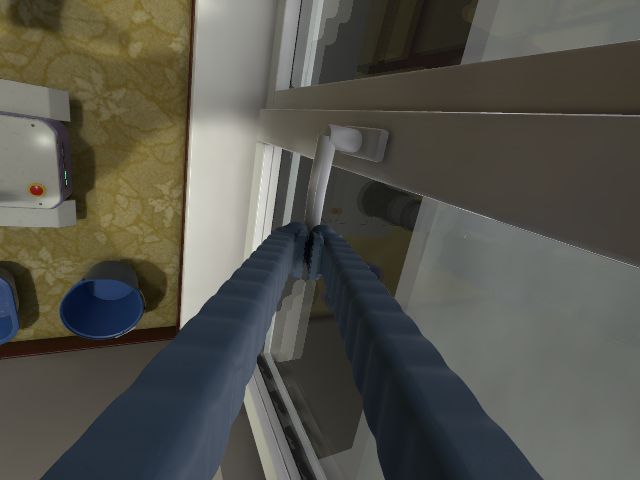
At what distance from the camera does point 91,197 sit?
1.333 m

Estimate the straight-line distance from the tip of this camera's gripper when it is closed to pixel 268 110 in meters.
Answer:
0.382

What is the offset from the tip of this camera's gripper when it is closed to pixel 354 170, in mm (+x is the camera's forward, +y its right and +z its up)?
(21, 48, 80)

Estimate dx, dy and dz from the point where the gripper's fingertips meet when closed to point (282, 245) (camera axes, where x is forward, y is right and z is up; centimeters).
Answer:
(-6.8, -1.6, 0.5)

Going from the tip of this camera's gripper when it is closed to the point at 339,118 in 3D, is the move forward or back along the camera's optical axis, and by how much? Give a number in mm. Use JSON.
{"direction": "forward", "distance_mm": 49}

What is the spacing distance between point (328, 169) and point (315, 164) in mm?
13

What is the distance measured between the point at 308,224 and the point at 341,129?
9.3 centimetres

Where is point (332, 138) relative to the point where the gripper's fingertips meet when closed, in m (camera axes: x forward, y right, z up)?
(-0.024, 0.023, 0.099)

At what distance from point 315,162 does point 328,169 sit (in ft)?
0.044

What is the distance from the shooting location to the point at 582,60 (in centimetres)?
16.9

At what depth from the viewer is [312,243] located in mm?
274

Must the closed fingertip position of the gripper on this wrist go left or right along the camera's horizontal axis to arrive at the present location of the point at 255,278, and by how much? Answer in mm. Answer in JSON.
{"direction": "left", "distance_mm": 20}

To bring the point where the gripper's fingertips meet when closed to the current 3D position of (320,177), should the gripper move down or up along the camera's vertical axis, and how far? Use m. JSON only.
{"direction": "up", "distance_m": 0.066}

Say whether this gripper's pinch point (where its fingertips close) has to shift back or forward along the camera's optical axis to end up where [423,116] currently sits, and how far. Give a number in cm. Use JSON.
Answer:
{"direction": "back", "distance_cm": 6.2}

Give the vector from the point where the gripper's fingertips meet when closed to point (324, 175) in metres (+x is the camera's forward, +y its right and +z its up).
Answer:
(-0.012, 0.016, 0.068)

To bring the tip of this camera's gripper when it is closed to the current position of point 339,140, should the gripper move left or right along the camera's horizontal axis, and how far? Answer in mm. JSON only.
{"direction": "right", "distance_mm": 30}

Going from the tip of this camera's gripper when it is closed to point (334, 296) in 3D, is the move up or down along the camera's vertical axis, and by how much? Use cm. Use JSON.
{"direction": "down", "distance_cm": 2.7}

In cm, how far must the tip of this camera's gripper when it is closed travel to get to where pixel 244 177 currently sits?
45.5

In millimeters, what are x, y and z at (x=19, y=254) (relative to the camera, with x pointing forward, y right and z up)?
(1296, -1238, -60)

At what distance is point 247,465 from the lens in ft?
2.016
